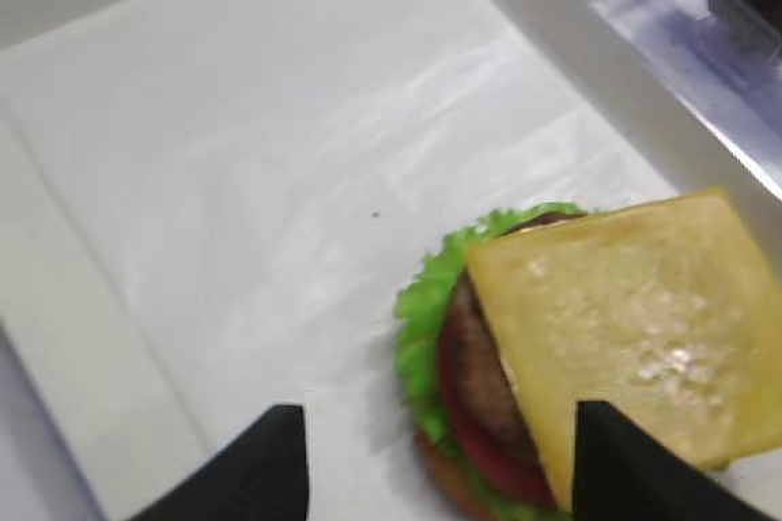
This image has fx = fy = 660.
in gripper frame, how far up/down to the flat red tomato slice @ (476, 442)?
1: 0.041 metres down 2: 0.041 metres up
1
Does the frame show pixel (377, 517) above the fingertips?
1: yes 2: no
2
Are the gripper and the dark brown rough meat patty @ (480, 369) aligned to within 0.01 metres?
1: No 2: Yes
1
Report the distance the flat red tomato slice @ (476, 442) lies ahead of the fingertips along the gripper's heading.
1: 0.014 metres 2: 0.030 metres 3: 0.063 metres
3
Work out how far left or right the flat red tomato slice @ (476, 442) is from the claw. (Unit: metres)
0.011 metres to the right
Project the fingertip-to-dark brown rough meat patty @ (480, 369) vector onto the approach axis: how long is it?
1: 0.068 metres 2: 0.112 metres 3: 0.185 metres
1
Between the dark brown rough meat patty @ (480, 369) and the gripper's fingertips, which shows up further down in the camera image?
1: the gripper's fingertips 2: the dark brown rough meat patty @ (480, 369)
1
